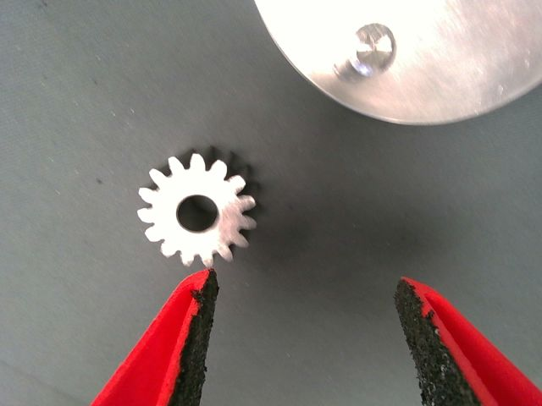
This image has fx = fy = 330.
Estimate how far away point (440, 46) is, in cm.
11.6
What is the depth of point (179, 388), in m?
0.064
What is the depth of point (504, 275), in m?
0.152
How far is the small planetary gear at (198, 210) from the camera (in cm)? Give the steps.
Actual size ≈ 3.8 cm
Edges: (139, 210), (246, 210)
Apparent size = 246 - 139 = 107 px
Distance = focal length × actual size / apparent size = 330 × 3.8 / 107 = 11.7 cm
